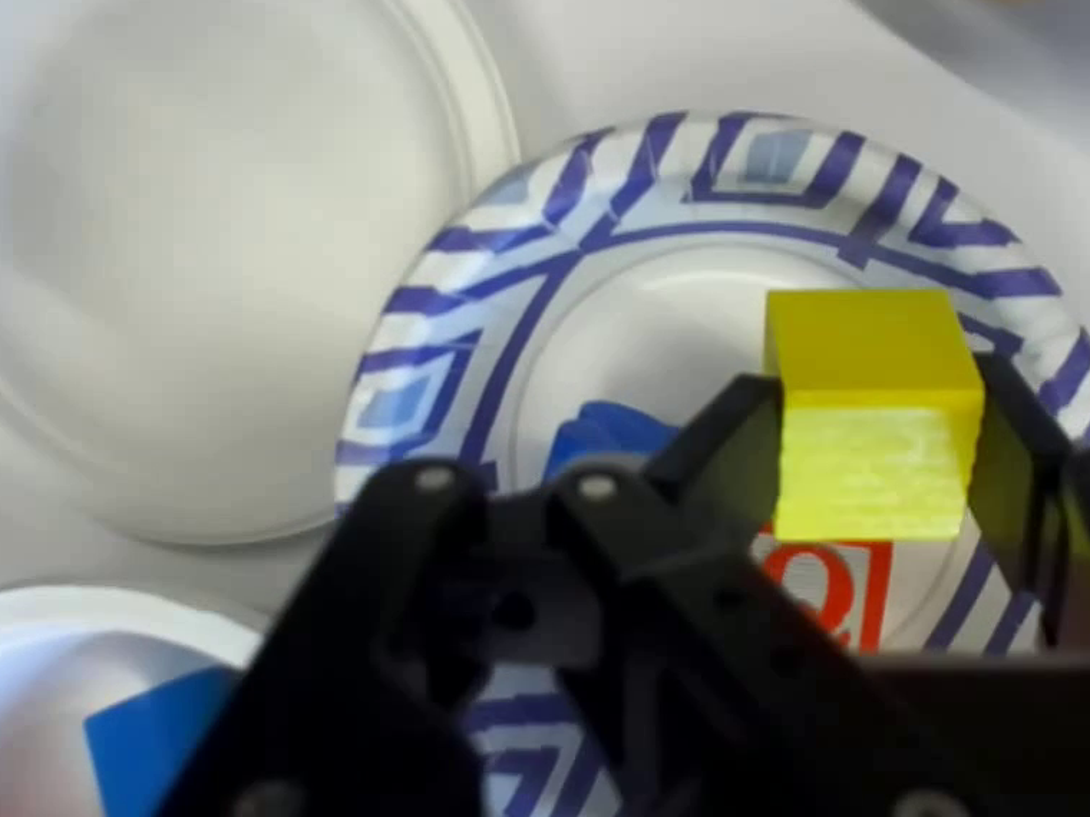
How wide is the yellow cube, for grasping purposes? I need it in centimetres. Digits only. 2.9
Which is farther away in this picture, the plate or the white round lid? white round lid
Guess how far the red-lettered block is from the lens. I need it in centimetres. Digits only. 9.7
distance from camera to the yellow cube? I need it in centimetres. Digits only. 15.2
